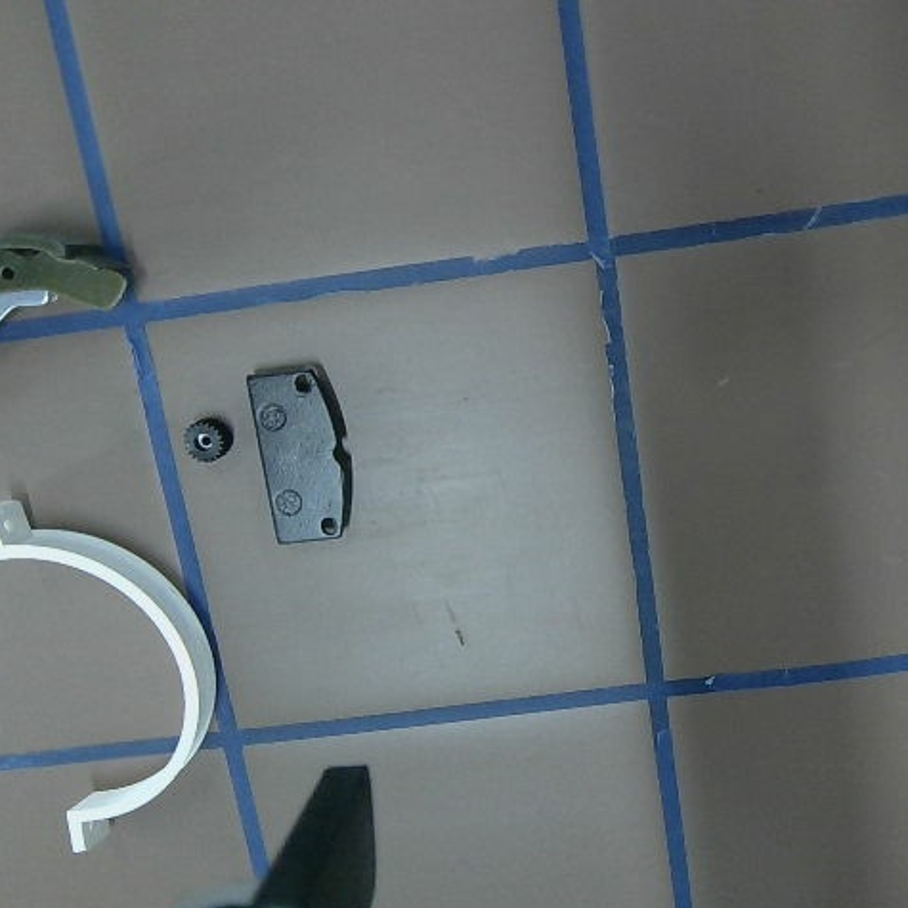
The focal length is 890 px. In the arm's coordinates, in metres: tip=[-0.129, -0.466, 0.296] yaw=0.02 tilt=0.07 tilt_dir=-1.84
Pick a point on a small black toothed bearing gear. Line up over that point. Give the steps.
Small black toothed bearing gear: at (207, 438)
Going straight down, the gripper lands at: (606, 466)
Offset right in the picture ≈ -0.206 m
Offset up in the picture ≈ 0.019 m
Picture right, in the arm's axes = (cos(yaw), sin(yaw)) = (cos(0.02), sin(0.02)) = (1.000, 0.020)
Picture up, in the arm's axes = (-sin(yaw), cos(yaw)) = (-0.020, 1.000)
Move = offset right × picture right + offset up × picture up = -0.206 × (1.000, 0.020) + 0.019 × (-0.020, 1.000) = (-0.206, 0.015) m
Target = tip + move = (-0.129, -0.466) + (-0.206, 0.015) = (-0.335, -0.451) m
Length of the move = √((-0.206)² + 0.015²) = 0.207 m
Lined up already (within 0.02 m)? 0.207 ≥ 0.02, so no
